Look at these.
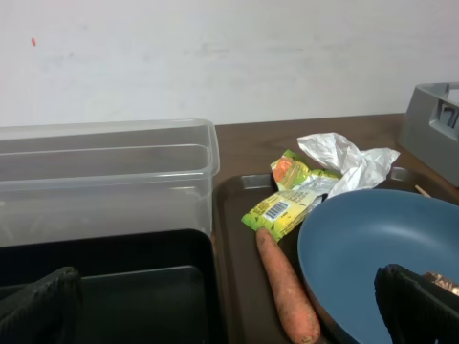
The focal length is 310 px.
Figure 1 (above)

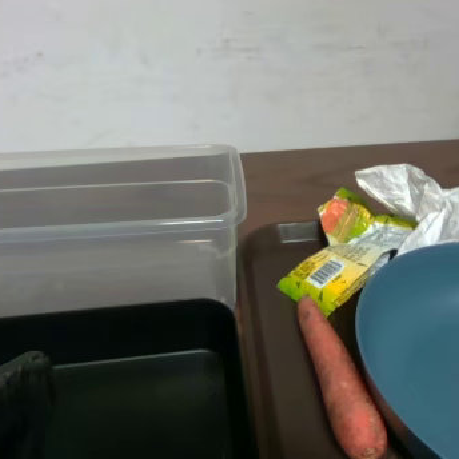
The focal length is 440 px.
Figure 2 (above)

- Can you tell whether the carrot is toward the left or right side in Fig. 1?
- Right.
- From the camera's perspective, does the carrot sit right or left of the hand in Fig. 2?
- Right.
